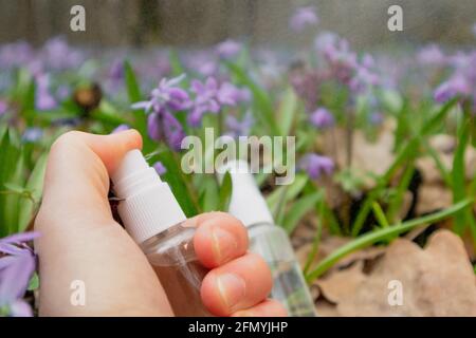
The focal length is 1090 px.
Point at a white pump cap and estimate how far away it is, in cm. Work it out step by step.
Location: (144, 199)
Opposite edges: (125, 155), (159, 232)
Size in the image = sqrt((159 - 125)^2 + (232 - 155)^2) = 84 px
True size ≈ 3.2 cm
Distance = focal length * true size / size in the image = 1090 * 3.2 / 84 = 41.5 cm
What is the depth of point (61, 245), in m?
0.404
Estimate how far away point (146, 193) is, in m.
0.411
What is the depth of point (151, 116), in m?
0.494
